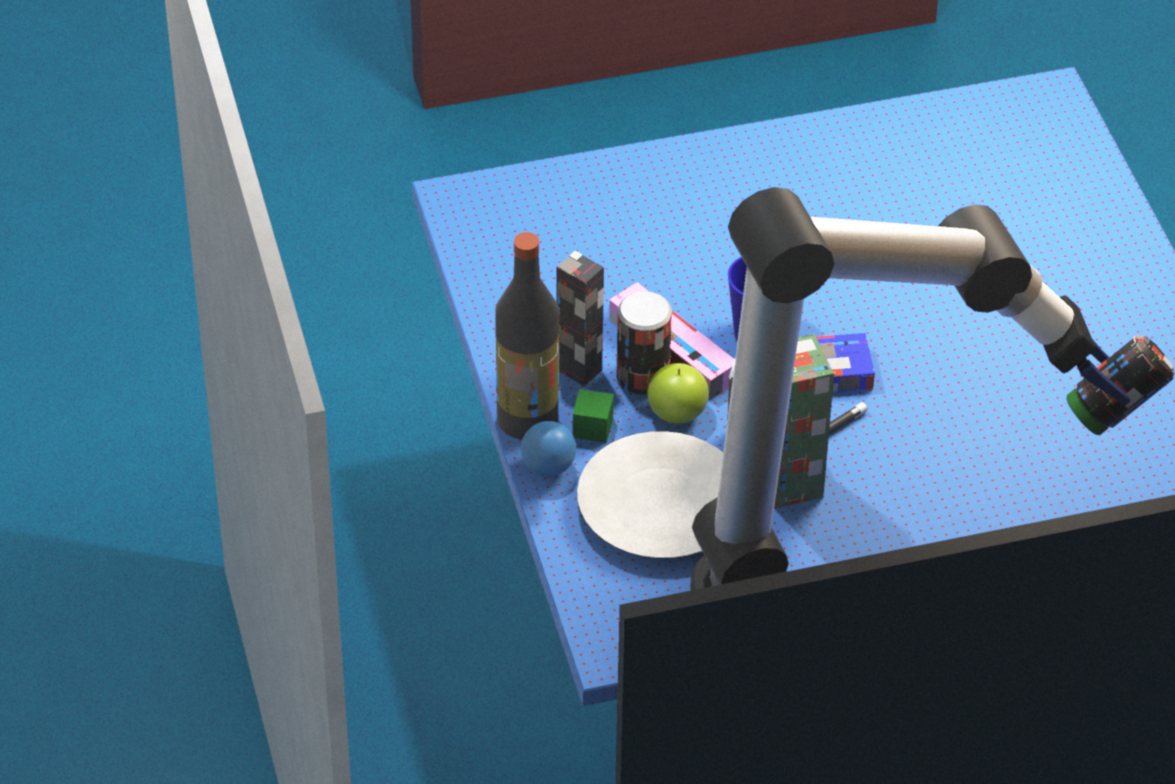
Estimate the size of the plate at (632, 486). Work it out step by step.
Real span ≈ 15.0 cm
Endpoints: (582, 474), (703, 504)
Span in pixels = √((703 - 582)² + (504 - 474)²) = 125 px
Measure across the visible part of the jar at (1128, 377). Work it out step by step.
Real span ≈ 12.4 cm
Endpoints: (1078, 419), (1161, 351)
Span in pixels = √((1161 - 1078)² + (419 - 351)²) = 107 px
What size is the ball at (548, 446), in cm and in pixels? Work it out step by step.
Real span ≈ 6.5 cm
Endpoints: (548, 421), (548, 476)
Span in pixels = 476 - 421 = 55 px
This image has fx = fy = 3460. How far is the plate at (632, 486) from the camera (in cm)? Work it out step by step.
Depth = focal length · real span / span in pixels = 3460 · 15.0 / 125 = 415.2 cm
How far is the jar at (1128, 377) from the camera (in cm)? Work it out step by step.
Depth = focal length · real span / span in pixels = 3460 · 12.4 / 107 = 401.0 cm
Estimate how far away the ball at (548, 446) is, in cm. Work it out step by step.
Depth = focal length · real span / span in pixels = 3460 · 6.5 / 55 = 408.9 cm
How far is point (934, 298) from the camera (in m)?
4.390
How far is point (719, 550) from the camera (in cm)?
394.0
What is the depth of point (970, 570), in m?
3.650
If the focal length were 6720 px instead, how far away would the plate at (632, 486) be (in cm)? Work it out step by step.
Depth = focal length · real span / span in pixels = 6720 · 15.0 / 125 = 806.4 cm
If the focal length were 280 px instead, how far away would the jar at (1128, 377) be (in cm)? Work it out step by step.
Depth = focal length · real span / span in pixels = 280 · 12.4 / 107 = 32.4 cm
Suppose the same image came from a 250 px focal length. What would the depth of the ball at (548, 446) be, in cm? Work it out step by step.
Depth = focal length · real span / span in pixels = 250 · 6.5 / 55 = 29.5 cm
